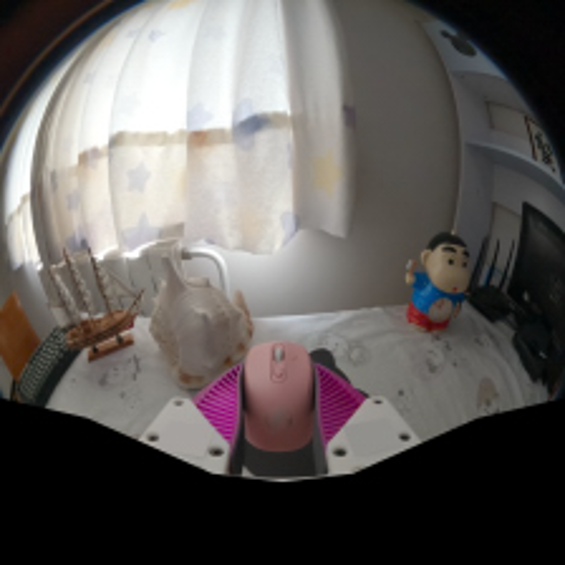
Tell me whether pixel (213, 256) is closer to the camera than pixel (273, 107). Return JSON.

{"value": false}

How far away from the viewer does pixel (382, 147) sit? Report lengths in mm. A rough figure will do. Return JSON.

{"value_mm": 513}

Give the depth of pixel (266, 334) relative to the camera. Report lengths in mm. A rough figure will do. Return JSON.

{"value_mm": 437}

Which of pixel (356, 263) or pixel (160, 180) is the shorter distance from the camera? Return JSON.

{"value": "pixel (160, 180)"}

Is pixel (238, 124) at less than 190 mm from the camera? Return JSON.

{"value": false}

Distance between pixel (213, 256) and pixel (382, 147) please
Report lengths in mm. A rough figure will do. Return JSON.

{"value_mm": 595}

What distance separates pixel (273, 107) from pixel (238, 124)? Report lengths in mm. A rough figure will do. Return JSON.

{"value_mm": 87}

